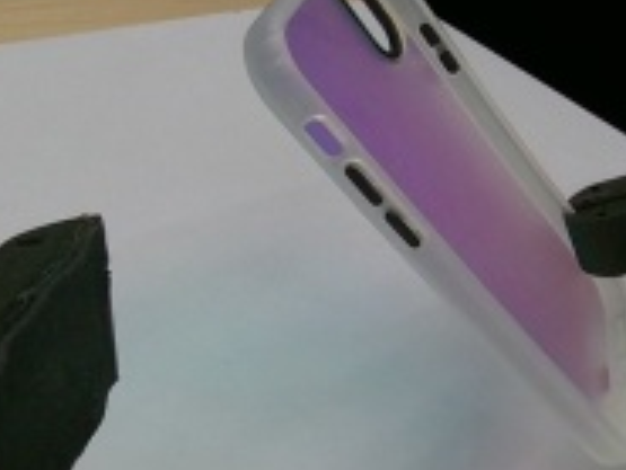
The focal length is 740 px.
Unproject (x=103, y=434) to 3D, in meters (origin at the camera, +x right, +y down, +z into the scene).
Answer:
(-0.067, 0.064, 0.236)

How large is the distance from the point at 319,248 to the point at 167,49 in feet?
0.60

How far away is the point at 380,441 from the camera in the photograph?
0.26 m

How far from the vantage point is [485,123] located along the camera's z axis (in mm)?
215

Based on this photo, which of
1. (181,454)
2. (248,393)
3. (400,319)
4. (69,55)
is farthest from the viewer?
(69,55)

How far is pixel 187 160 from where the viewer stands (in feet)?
1.20

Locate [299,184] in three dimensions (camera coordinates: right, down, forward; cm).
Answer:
(-0.7, -2.6, 37.6)

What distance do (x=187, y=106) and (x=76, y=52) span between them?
7.2 cm

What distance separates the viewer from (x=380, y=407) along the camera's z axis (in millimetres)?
275

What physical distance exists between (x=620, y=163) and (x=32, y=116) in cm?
37.5

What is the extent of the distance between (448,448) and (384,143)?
14.8 cm

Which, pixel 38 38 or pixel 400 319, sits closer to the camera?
pixel 400 319

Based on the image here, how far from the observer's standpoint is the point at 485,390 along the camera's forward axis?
0.30 m

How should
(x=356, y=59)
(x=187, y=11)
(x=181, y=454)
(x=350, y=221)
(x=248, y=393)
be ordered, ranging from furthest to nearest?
(x=187, y=11) → (x=350, y=221) → (x=248, y=393) → (x=181, y=454) → (x=356, y=59)

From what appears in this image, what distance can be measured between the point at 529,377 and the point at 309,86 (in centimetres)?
9.0

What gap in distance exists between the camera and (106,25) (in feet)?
1.59

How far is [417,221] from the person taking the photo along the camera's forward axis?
0.513 feet

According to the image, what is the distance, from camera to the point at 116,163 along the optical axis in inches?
13.66

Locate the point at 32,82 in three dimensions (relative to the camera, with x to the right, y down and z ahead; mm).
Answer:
(-142, -77, 380)

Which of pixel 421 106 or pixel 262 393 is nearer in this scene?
pixel 421 106

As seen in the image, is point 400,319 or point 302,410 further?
point 400,319

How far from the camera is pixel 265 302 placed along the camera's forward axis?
11.91 inches

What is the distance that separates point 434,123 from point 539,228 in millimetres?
52
